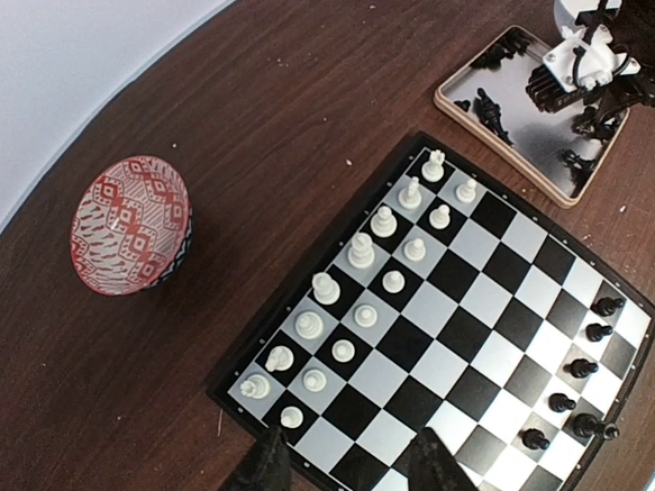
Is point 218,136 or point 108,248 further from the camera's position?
point 218,136

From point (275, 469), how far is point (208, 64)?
426mm

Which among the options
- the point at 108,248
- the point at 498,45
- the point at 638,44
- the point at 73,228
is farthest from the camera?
the point at 498,45

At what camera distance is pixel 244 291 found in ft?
1.00

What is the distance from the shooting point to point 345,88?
1.168ft

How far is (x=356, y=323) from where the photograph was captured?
269 mm

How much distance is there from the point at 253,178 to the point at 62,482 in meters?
0.36

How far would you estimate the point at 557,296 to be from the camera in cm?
25.9

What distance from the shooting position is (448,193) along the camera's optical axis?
0.29 m

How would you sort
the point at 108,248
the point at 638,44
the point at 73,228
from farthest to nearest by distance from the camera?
the point at 108,248 > the point at 73,228 > the point at 638,44

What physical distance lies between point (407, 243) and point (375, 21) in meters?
0.28

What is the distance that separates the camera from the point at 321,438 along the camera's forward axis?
0.25 m

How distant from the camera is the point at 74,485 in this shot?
0.859 feet

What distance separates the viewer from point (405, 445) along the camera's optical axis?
240 mm

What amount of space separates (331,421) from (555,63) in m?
0.32

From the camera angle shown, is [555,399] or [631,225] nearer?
[555,399]

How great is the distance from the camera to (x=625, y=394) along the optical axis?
22.7 cm

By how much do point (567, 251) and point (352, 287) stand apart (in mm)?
182

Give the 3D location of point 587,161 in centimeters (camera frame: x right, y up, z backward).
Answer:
(24.6, 8.1, -29.6)

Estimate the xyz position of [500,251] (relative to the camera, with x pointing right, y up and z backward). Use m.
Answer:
(0.135, -0.004, -0.275)

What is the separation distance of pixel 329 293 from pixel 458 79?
0.846 feet

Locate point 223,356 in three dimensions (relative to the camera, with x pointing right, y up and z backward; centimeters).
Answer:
(-8.5, -8.9, -28.9)

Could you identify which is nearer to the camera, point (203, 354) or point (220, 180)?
point (203, 354)
